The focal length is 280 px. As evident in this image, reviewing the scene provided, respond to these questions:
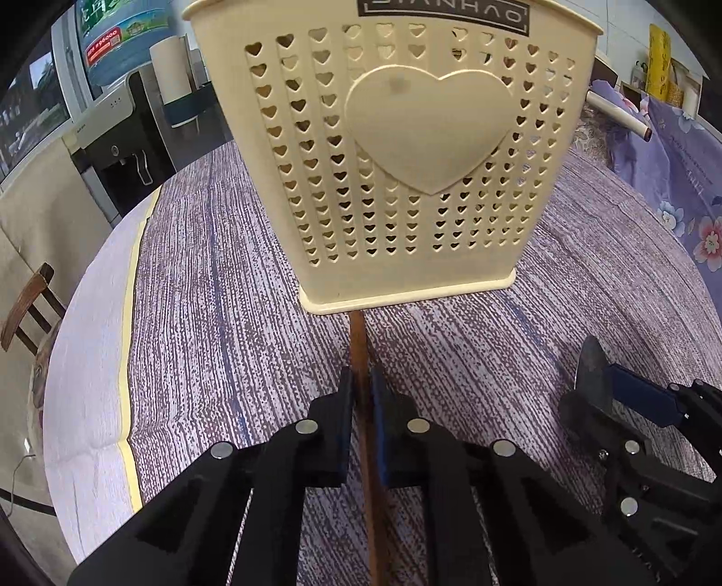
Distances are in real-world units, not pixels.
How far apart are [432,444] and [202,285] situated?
181 mm

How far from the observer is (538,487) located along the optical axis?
4.8 cm

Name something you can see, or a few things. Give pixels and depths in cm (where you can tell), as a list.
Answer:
- water dispenser (117, 149)
- wooden chair (31, 298)
- cream utensil holder (397, 153): 8.2 cm
- brown wooden chopstick (358, 343): 14.0 cm

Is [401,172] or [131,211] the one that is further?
[131,211]

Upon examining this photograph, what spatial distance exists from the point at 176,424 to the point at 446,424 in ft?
0.467

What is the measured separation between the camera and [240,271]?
181 mm

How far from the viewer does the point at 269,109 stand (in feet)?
0.211

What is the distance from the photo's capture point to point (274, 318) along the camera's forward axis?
15.5 centimetres

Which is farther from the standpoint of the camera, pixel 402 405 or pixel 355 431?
pixel 355 431

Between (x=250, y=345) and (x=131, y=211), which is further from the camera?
(x=131, y=211)

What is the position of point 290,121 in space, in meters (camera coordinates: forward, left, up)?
(0.068, 0.021, 0.055)

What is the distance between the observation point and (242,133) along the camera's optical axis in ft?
0.228

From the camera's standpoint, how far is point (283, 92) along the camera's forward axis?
60mm

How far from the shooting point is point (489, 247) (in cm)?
12.7

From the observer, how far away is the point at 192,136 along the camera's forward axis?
1.651 feet

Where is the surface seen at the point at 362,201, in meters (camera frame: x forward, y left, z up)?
(0.100, 0.000, 0.038)

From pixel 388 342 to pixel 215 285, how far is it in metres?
0.127

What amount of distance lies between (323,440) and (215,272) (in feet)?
0.521
